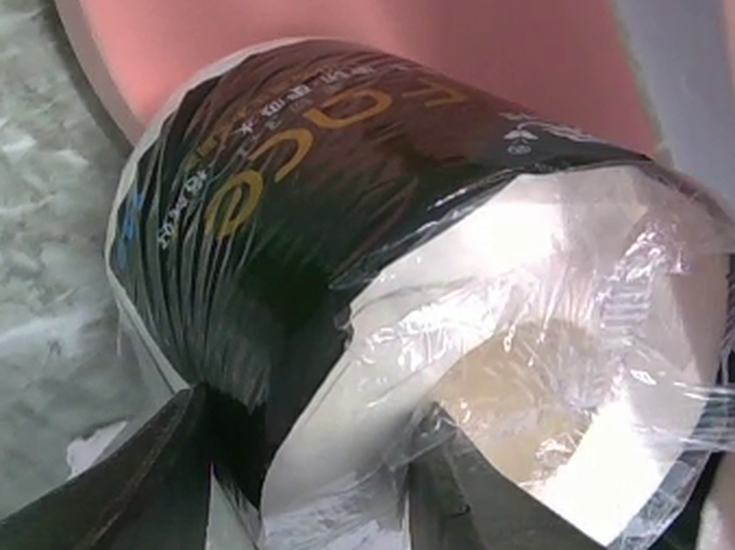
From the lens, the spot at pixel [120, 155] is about 9.4in away.
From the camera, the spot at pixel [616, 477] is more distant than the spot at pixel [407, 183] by 1.5in.
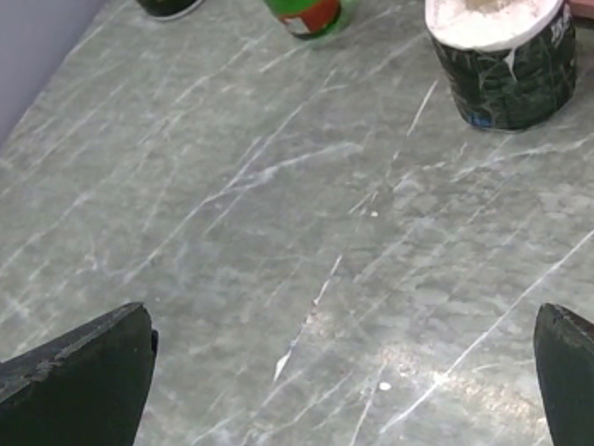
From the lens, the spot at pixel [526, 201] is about 19.0in away.
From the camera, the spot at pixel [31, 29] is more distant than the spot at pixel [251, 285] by 11.9in.
